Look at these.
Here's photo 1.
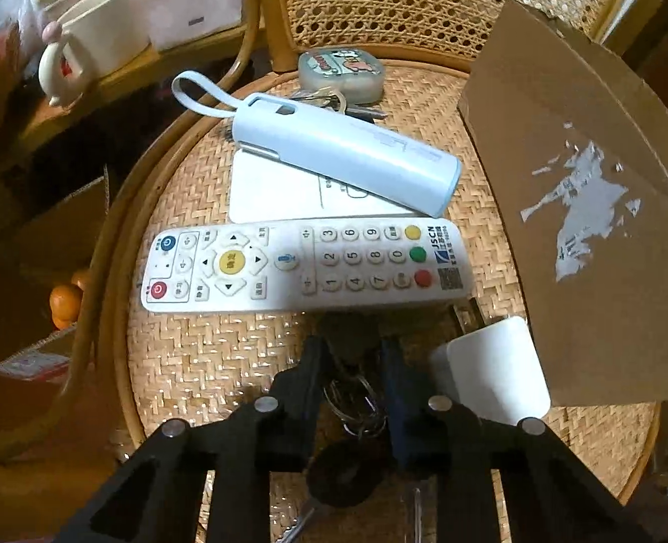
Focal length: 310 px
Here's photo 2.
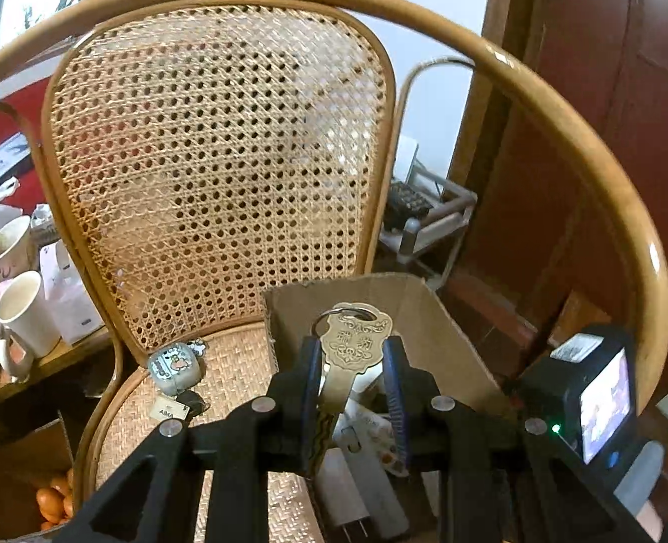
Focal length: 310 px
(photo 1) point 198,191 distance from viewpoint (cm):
16
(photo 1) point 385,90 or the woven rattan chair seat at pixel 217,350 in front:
woven rattan chair seat at pixel 217,350
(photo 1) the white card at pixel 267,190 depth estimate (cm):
15
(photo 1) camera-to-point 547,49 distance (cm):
10
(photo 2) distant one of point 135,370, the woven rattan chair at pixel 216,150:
point 135,370
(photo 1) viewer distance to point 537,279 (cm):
14
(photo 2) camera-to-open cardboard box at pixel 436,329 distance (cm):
28
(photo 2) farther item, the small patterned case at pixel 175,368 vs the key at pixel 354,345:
small patterned case
